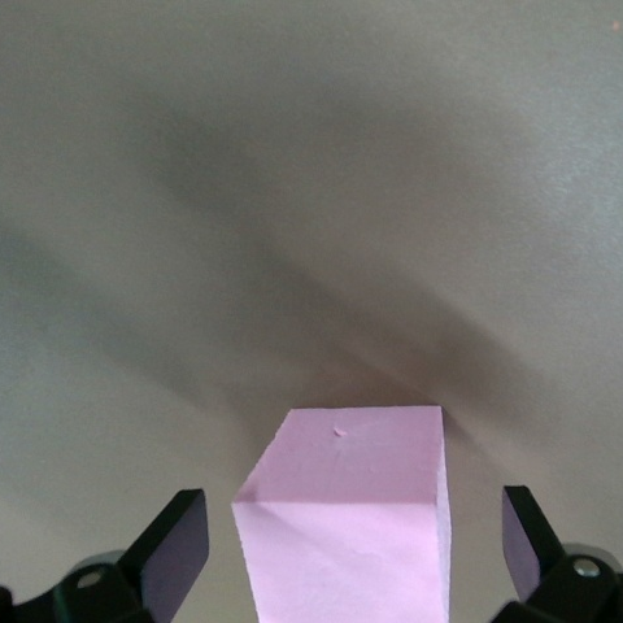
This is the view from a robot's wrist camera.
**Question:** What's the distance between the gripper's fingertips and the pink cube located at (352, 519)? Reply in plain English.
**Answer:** The distance from the fingertips to the pink cube located at (352, 519) is 0.021 m.

